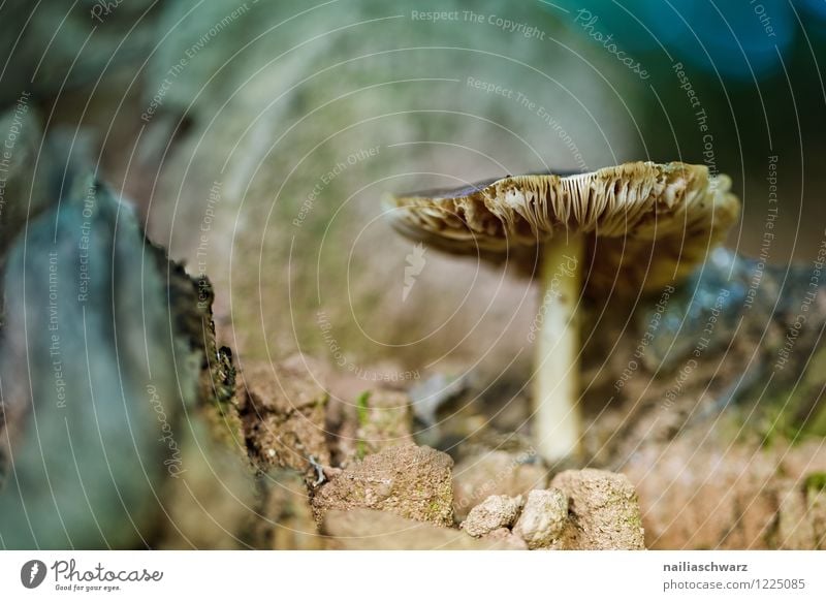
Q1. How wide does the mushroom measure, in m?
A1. 0.050

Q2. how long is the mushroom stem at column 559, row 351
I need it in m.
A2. 0.035

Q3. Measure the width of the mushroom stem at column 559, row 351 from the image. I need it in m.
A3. 0.007

